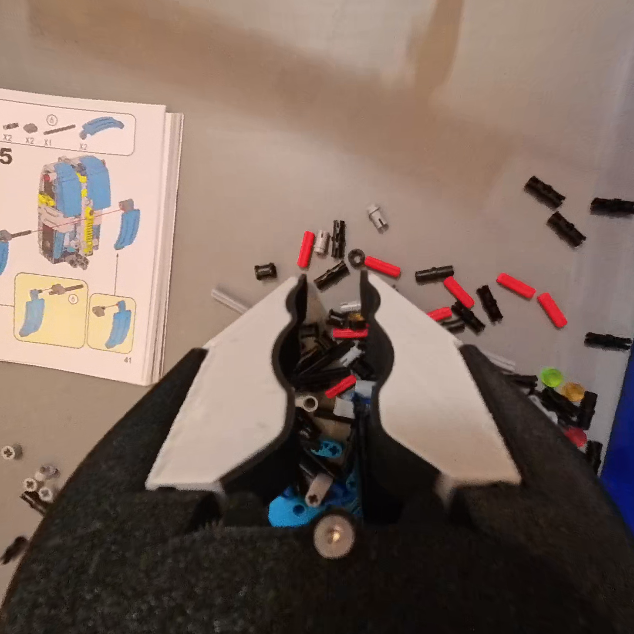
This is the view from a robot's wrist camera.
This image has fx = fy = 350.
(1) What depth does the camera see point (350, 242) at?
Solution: Approximately 15.7 cm.
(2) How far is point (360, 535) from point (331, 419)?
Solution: Approximately 11.1 cm.
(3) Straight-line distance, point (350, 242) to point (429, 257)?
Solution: Approximately 3.6 cm.
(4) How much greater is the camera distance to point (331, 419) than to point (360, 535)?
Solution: Approximately 11.0 cm.
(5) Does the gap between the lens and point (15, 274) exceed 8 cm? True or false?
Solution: True.
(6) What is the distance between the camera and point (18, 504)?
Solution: Approximately 20.0 cm.
